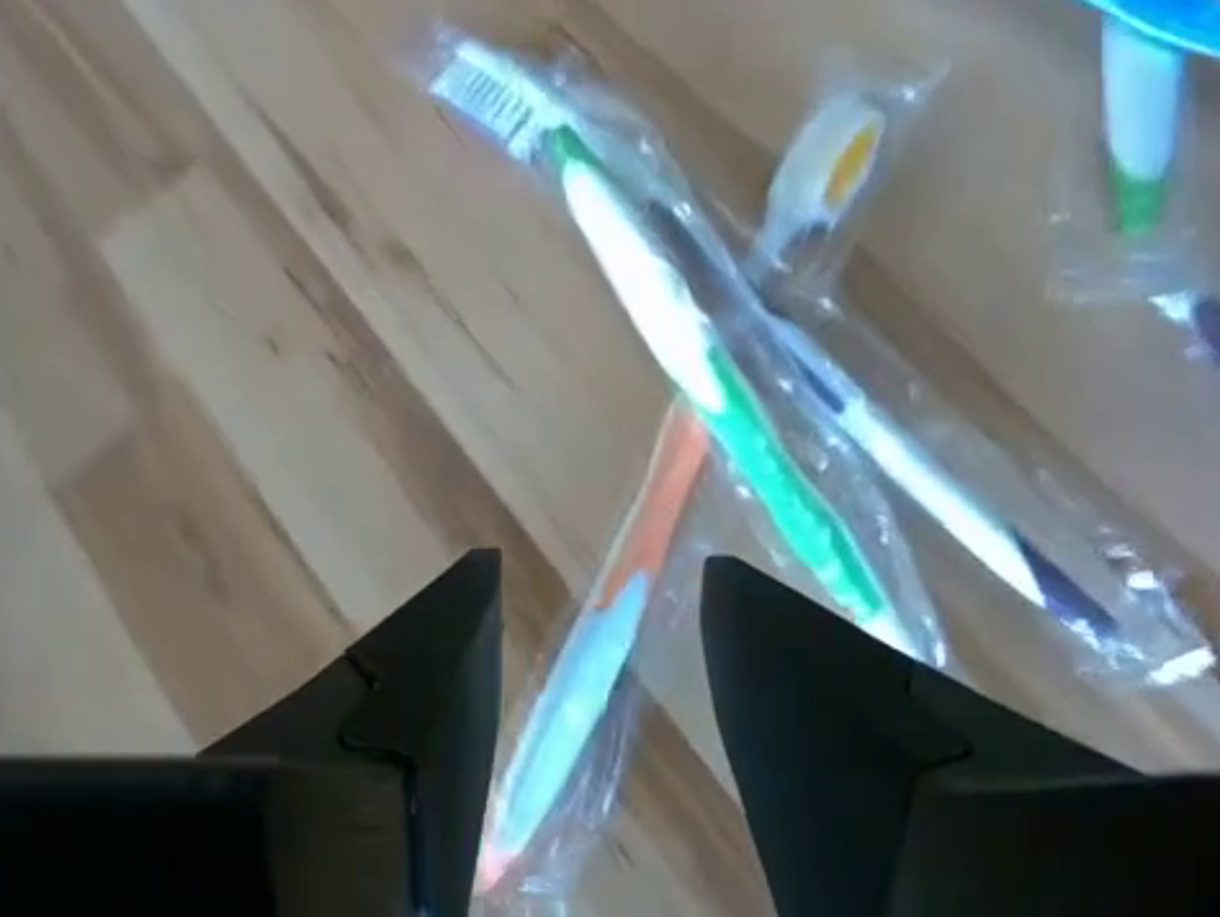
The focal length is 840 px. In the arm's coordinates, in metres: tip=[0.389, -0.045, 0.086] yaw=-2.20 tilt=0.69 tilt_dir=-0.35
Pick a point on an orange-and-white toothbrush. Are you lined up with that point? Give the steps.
Orange-and-white toothbrush: pixel (608, 616)
Spot straight below the gripper: (656, 654)
Gap right in the image ≈ -0.010 m
Gap up in the image ≈ 0.007 m
Image right, in the arm's axes = (cos(yaw), sin(yaw)) = (cos(-2.20), sin(-2.20)) = (-0.589, -0.808)
Image up, in the arm's axes = (-sin(yaw), cos(yaw)) = (0.808, -0.589)
Move = gap right × image right + gap up × image up = -0.010 × (-0.589, -0.808) + 0.007 × (0.808, -0.589) = (0.012, 0.004) m
New position = tip + move = (0.389, -0.045) + (0.012, 0.004) = (0.401, -0.041) m
Length of the move = √(0.012² + 0.004²) = 0.013 m
Lined up (within 0.02 m)? 0.013 < 0.02, so yes
